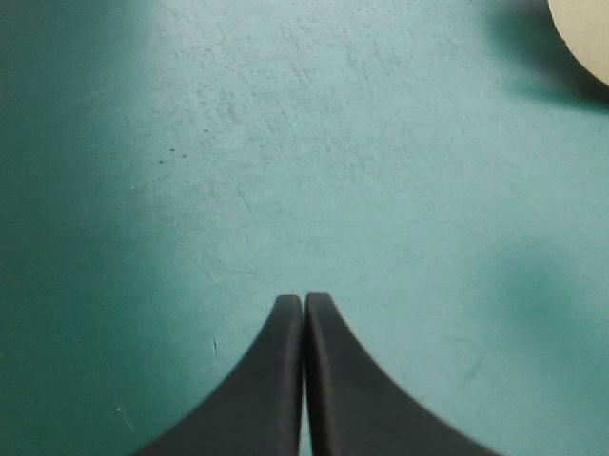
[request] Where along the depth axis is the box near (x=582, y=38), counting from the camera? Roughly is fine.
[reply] 374 millimeters
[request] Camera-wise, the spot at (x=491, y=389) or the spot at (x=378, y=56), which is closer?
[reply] the spot at (x=491, y=389)
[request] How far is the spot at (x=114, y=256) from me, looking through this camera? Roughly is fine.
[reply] 295 millimeters
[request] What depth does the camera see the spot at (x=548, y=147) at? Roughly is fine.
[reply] 364 millimeters
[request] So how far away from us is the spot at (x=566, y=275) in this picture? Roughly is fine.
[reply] 301 millimeters
